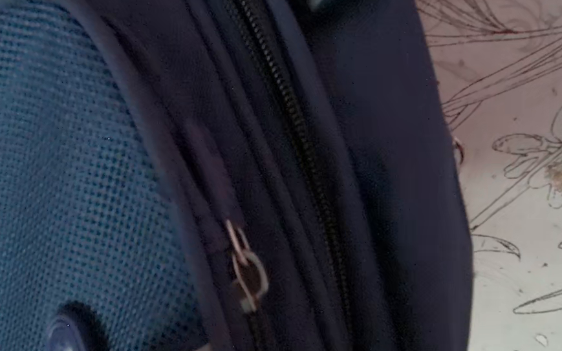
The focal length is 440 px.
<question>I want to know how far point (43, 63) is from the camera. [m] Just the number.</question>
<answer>0.092</answer>
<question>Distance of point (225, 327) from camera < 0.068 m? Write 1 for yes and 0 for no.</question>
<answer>0</answer>
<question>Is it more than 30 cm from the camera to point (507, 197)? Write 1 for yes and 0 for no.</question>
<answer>0</answer>
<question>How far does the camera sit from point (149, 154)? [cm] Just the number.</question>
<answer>8.8</answer>
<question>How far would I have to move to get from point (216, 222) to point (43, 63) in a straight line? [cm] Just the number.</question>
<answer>5.2</answer>
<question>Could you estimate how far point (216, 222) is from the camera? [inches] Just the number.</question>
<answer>3.5</answer>
